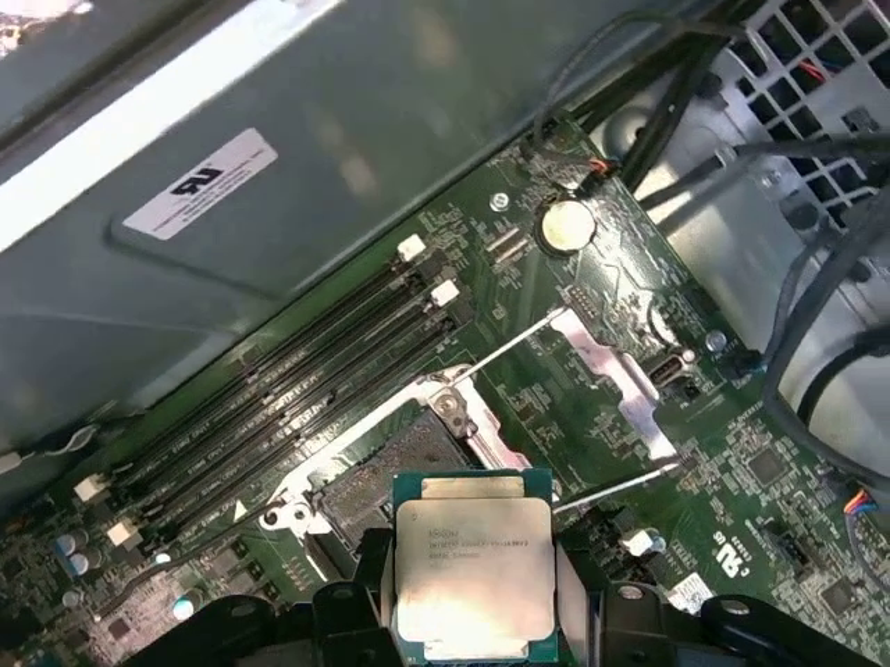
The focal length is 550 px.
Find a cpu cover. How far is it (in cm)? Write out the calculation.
Position in the image: (618, 377)
Edges: (568, 309), (675, 452)
Size in pixels = √((675 − 568)² + (452 − 309)²) = 179 px
True size ≈ 6.9 cm
Distance = focal length × true size ÷ size in pixels = 550 × 6.9 ÷ 179 = 21.2 cm
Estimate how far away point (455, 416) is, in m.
0.210
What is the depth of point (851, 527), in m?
0.198
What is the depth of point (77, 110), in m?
0.068
